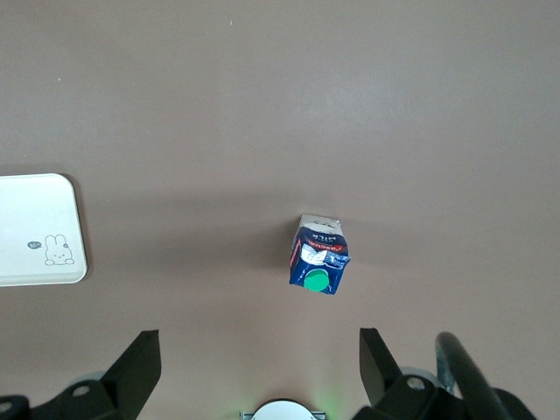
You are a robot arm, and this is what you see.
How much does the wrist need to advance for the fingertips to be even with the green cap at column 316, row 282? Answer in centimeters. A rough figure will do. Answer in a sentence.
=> In the pointing direction, the distance still to close between the jaws and the green cap at column 316, row 282 is 32 centimeters.
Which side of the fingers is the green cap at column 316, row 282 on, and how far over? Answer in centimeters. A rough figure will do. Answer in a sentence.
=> The lateral offset of the green cap at column 316, row 282 from the gripper fingertips is 6 centimeters right.
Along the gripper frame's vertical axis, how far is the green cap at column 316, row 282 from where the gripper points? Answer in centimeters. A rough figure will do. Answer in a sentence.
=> The up/down move of the end effector in its own frame that lines it up with the green cap at column 316, row 282 is 8 centimeters down.
